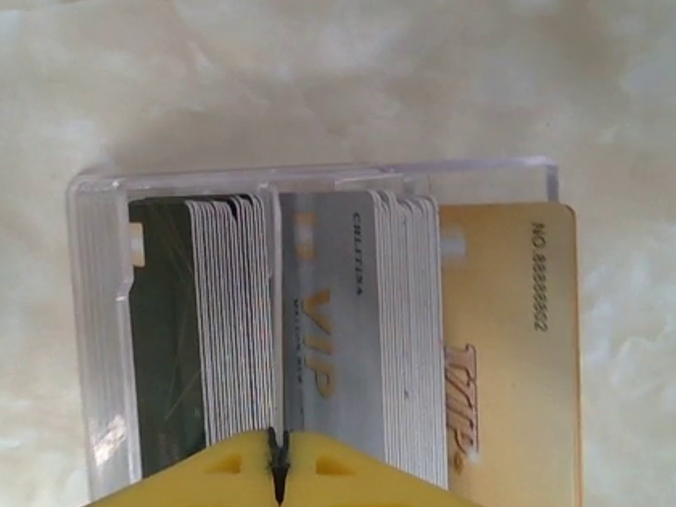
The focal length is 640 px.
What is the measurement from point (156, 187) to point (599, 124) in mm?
151

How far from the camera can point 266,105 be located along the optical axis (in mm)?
193

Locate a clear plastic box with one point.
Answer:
(89,319)

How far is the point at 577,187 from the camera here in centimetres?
22.4

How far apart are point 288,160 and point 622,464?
0.163 metres

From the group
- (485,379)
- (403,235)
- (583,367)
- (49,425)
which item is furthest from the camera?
(583,367)

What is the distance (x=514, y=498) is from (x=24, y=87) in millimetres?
171

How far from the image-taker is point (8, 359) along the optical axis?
0.180m

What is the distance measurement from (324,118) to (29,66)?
8.9 centimetres

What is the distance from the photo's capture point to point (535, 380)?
15.2cm

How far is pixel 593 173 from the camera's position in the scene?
22.5 centimetres

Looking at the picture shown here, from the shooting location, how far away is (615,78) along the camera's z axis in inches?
8.82

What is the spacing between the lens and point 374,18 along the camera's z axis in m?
0.199

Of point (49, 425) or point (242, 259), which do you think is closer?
point (242, 259)

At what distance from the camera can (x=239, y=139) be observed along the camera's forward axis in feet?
0.629

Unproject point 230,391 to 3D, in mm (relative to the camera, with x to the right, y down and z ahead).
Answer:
(-24, 31, 142)

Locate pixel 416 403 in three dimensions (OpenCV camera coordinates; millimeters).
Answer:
(16, 32, 139)

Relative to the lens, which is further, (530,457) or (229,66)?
(229,66)

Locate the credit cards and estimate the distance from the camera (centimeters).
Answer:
(327, 319), 14.7 centimeters
